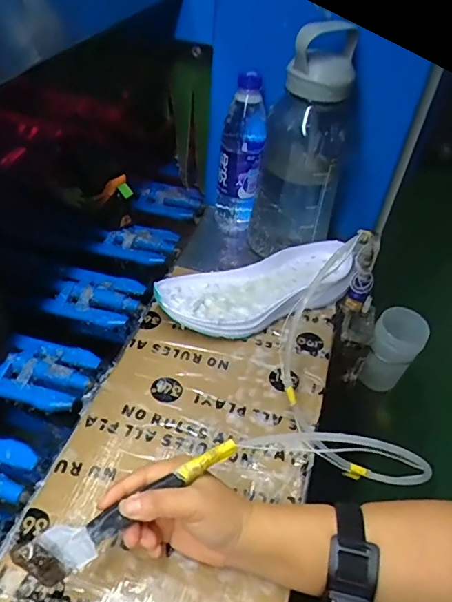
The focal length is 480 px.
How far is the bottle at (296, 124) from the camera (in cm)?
60.1
